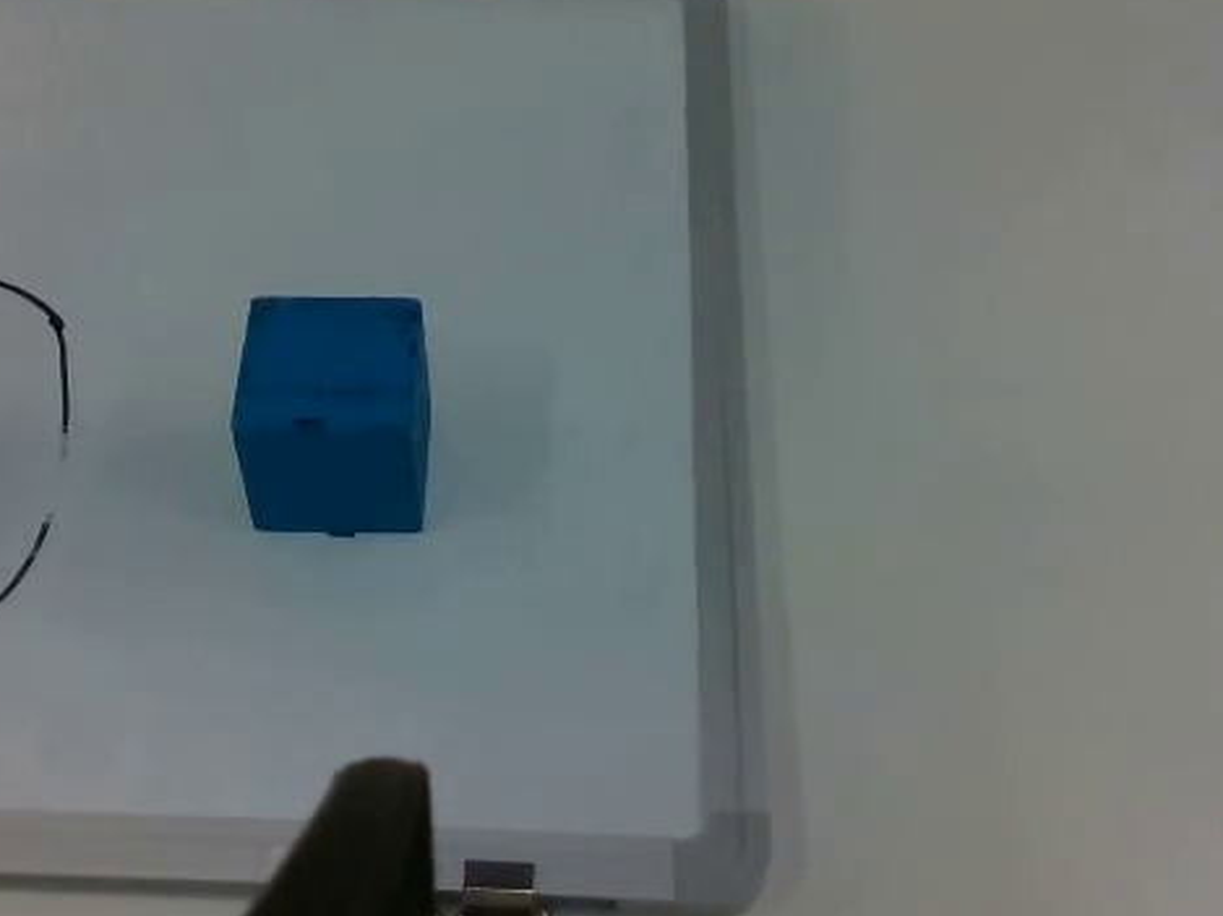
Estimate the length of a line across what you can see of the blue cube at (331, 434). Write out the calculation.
Real size ≈ 6.8 cm
Edge pixels: (330, 533), (334, 298)
Size in the image = √((334 - 330)² + (533 - 298)²) = 235 px
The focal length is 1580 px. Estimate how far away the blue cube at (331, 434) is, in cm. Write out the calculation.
Distance from the camera = focal length × real size / size in the image = 1580 × 6.8 / 235 = 45.7 cm
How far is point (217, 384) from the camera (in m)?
0.505
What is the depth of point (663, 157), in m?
0.568
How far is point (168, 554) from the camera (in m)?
0.463
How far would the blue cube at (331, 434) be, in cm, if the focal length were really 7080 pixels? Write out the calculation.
Distance from the camera = focal length × real size / size in the image = 7080 × 6.8 / 235 = 204.9 cm
